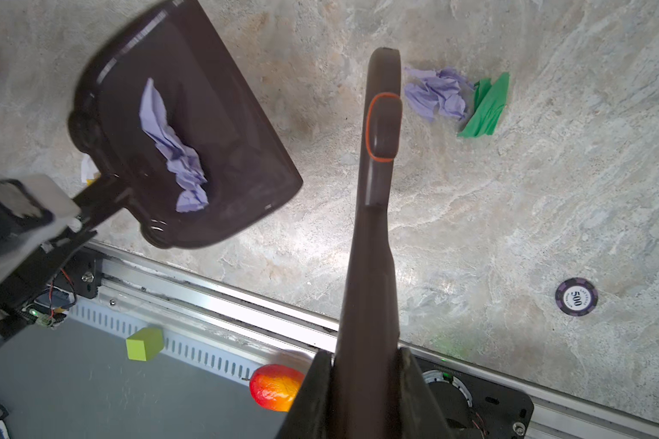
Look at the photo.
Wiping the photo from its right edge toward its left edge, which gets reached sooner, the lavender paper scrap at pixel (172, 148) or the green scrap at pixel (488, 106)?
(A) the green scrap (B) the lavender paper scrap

(A)

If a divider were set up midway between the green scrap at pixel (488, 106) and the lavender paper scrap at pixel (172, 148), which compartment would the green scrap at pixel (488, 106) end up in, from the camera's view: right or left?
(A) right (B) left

(A)

